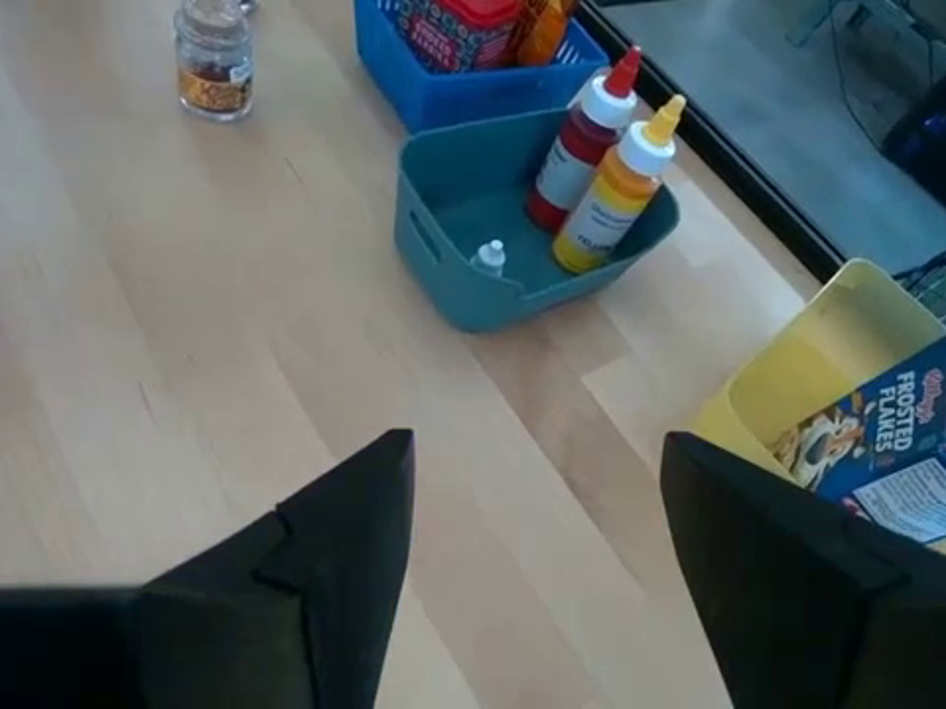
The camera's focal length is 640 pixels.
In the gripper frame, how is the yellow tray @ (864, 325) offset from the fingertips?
right by 22.7 centimetres, then down by 7.1 centimetres, then forward by 28.7 centimetres

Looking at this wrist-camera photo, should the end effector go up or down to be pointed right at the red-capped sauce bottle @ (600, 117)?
up

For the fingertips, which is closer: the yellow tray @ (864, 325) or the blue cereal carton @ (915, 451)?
the blue cereal carton

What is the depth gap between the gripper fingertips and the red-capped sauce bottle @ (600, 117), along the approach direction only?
27.4 centimetres

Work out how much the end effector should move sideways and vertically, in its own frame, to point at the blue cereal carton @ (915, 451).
right by 15.7 centimetres, then down by 6.9 centimetres

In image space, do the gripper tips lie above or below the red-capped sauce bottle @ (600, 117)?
below

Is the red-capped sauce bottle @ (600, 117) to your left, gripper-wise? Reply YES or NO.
NO

